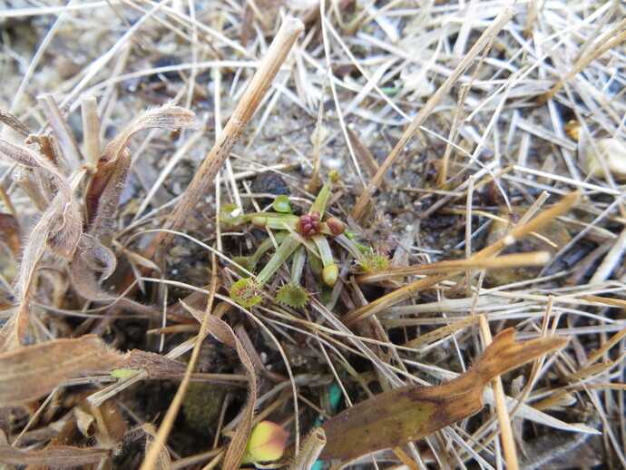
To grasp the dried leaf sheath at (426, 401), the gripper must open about 0.5cm.
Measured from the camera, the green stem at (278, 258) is 6.4cm away.
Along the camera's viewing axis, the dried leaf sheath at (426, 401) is 5.5cm out.
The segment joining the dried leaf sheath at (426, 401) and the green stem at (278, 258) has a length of 2.5cm.
